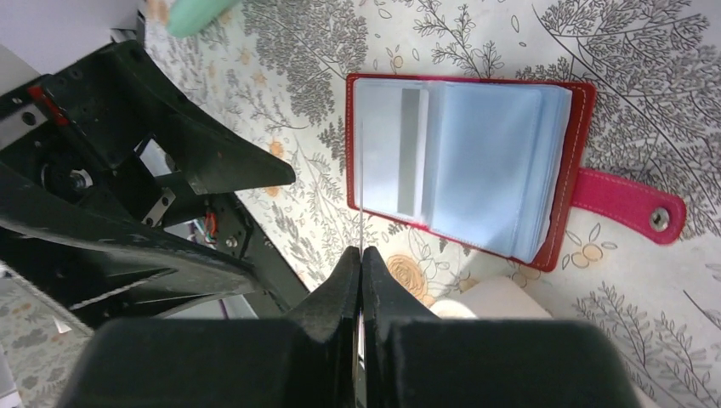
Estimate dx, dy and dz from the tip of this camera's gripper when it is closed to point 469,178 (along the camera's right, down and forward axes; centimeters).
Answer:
(6.4, -3.6, 7.1)

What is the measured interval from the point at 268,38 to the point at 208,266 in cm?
23.8

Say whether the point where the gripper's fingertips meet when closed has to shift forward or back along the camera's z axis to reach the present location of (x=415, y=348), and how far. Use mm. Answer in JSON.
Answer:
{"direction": "back", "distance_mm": 117}

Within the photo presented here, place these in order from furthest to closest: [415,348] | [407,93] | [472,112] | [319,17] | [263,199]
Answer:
[263,199], [319,17], [407,93], [472,112], [415,348]

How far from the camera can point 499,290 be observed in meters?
0.211

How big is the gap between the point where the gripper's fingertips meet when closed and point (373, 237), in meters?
0.152

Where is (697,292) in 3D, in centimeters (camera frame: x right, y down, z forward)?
(15.6, 4.0, 17.0)

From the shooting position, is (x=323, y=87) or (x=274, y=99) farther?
(x=274, y=99)

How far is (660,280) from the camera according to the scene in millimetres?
178

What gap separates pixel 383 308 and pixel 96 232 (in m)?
0.127

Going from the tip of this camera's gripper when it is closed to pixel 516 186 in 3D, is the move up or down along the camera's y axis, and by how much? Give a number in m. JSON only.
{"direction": "up", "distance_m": 0.030}

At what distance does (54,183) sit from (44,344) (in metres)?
2.217

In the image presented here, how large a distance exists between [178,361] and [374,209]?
25.3cm

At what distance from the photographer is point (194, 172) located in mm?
236

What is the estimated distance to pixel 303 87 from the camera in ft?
1.012

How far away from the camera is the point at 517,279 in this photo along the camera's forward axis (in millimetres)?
228

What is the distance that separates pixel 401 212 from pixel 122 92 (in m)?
0.186

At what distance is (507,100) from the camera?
19.4 cm

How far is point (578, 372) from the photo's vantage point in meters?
0.030

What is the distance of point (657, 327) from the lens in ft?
0.605

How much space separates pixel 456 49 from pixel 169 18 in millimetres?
309

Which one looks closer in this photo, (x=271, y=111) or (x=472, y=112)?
(x=472, y=112)

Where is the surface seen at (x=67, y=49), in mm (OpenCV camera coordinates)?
(-440, -235, 540)

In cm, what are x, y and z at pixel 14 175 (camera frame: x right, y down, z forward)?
(-13.3, -1.2, 13.8)

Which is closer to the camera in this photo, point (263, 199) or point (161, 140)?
point (161, 140)

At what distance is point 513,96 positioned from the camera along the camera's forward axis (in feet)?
0.628

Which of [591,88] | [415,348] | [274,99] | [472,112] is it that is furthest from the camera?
[274,99]
